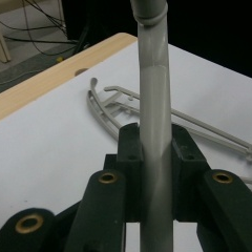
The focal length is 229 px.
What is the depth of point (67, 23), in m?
1.515
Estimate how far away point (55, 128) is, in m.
0.421
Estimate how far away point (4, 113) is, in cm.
45.9
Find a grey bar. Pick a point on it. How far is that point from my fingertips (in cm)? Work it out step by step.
Where the fingertips would meet: at (151, 141), depth ≈ 11.4 cm
Grey bar: at (154, 130), depth ≈ 9.3 cm
Forward = object depth − fingertip depth = 9.3 − 11.4 = -2.1 cm
Right of the fingertips ≈ 0.0 cm
Down from the fingertips ≈ -0.6 cm
Straight-line distance = √(forward² + right² + down²) = √((-2.1)² + 0.0² + (-0.6)²) = 2.2 cm
